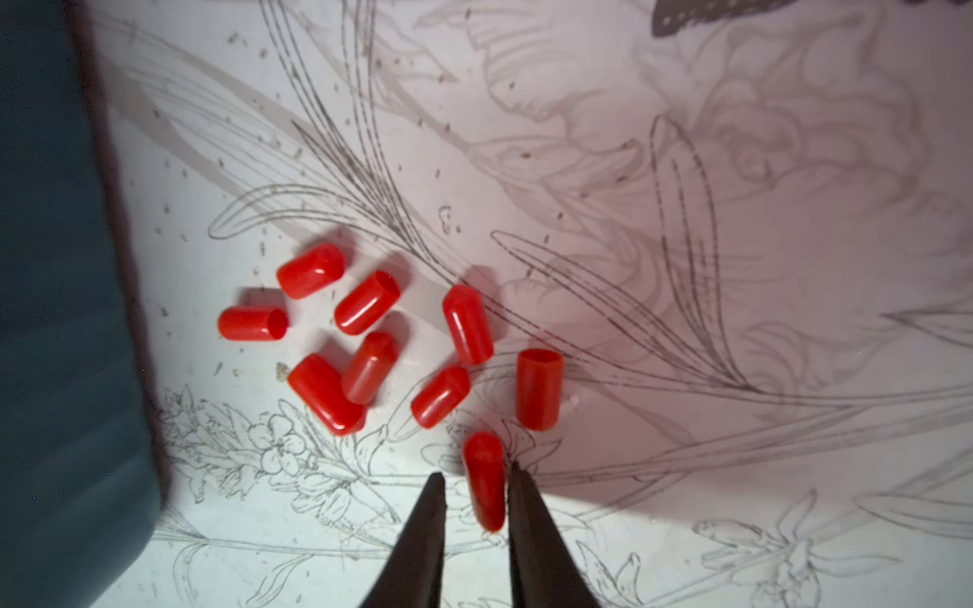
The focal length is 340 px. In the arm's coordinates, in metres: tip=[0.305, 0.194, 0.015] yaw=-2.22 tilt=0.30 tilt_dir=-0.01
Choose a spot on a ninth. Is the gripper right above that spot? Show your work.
Ninth: pixel (484, 482)
Spot straight below the gripper: (480, 492)
Error right in the picture ~ 0.001 m
Error up in the picture ~ 0.003 m
Picture right, in the arm's axes = (cos(yaw), sin(yaw)) = (cos(-2.22), sin(-2.22)) = (-0.605, -0.797)
Picture up, in the arm's axes = (-sin(yaw), cos(yaw)) = (0.797, -0.605)
Move = error right * picture right + error up * picture up = 0.001 * (-0.605, -0.797) + 0.003 * (0.797, -0.605) = (0.002, -0.003) m
New position = tip + move = (0.305, 0.194) + (0.002, -0.003) = (0.307, 0.191) m
Length of the move = sqrt(0.002**2 + (-0.003)**2) = 0.004 m
Lined up (within 0.02 m)? 0.004 < 0.02, so yes
